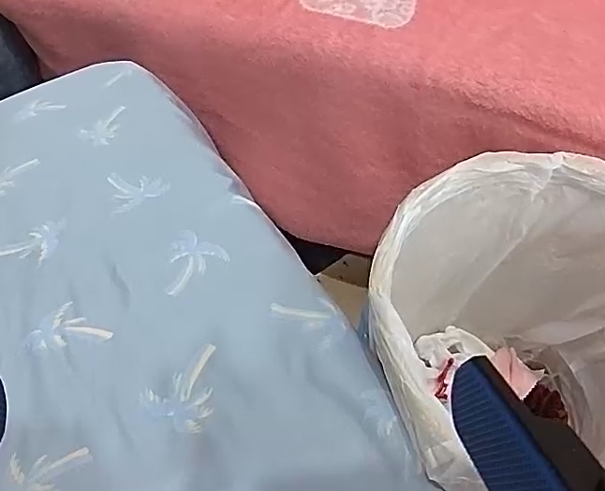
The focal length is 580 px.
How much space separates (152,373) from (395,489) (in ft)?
0.48

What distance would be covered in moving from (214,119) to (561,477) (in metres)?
0.54

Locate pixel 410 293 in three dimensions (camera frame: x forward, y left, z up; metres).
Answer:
(0.397, -0.076, -0.034)

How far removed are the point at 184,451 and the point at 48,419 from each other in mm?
81

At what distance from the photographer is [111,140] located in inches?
17.65

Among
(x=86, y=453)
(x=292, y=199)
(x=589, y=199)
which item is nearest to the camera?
(x=86, y=453)

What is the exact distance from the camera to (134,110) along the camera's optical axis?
1.565 feet

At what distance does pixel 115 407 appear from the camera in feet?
0.96

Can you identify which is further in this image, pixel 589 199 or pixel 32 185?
pixel 32 185

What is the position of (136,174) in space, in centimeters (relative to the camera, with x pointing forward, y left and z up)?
(41.9, 12.5, 5.3)

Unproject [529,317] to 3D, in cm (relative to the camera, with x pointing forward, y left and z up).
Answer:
(48.0, -20.2, -6.5)

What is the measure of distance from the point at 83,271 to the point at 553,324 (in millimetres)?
387

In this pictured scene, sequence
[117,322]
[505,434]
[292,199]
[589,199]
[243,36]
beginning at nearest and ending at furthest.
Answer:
[505,434] < [117,322] < [589,199] < [243,36] < [292,199]

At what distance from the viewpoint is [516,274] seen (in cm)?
44.7

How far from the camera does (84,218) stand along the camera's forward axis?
1.282 feet

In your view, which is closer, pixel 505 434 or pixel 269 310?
pixel 505 434

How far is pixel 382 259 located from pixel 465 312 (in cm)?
17.9

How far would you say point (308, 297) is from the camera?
33.8 cm

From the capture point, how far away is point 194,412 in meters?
0.29

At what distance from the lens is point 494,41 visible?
443 millimetres

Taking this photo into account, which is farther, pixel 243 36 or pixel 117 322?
pixel 243 36

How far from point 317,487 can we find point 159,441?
0.08m

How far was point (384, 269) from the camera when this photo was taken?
326 millimetres
